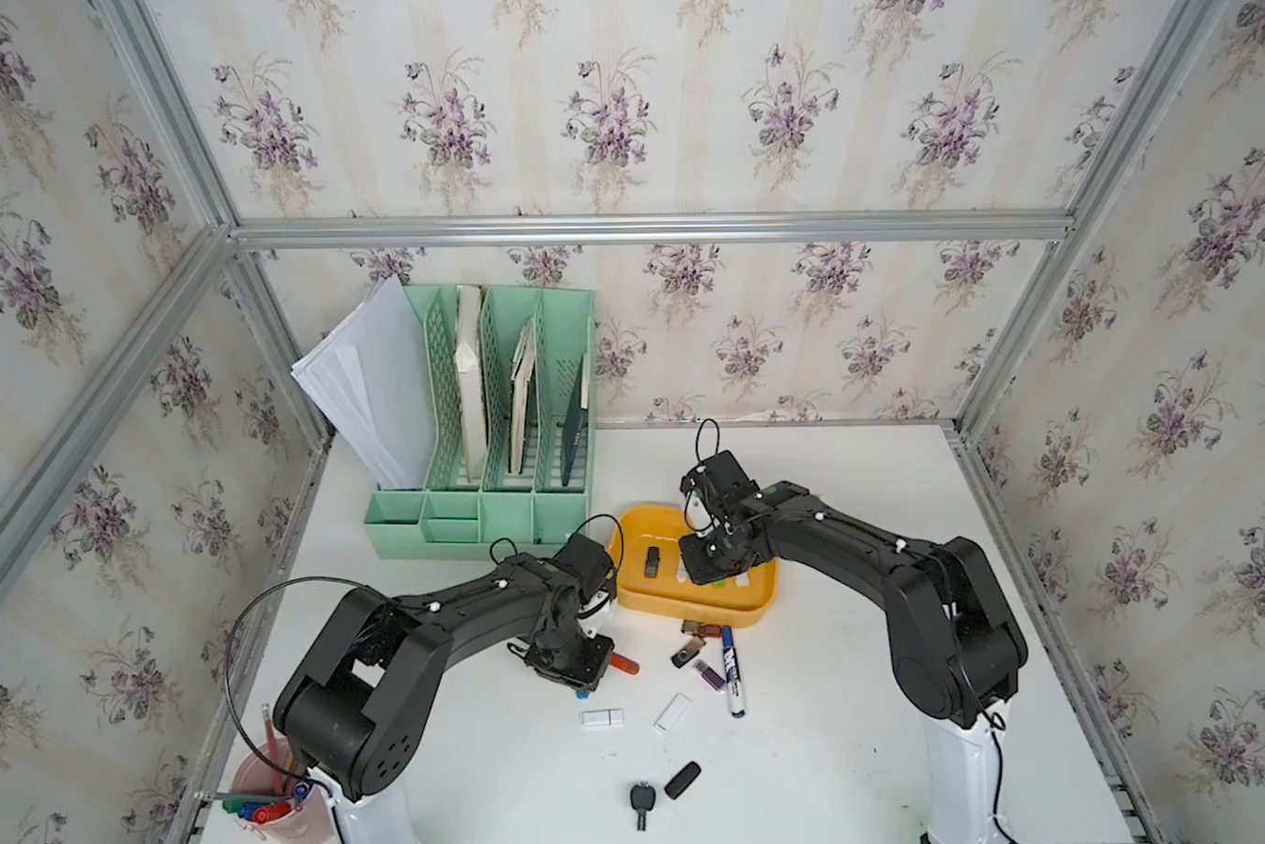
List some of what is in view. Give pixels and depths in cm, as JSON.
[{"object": "black oval usb drive", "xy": [683, 778], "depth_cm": 83.5}, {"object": "purple usb drive", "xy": [706, 673], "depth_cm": 92.7}, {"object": "white book in organizer", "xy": [474, 431], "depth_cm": 104.4}, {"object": "beige notebook in organizer", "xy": [523, 357], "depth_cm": 102.7}, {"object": "white paper stack", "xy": [368, 373], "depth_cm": 96.5}]
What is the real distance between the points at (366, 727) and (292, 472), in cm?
84.4
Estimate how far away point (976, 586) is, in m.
0.559
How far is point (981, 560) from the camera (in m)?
0.563
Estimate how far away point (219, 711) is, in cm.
93.9
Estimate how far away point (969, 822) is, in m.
0.615
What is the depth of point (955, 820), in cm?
62.8
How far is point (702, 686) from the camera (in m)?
0.919
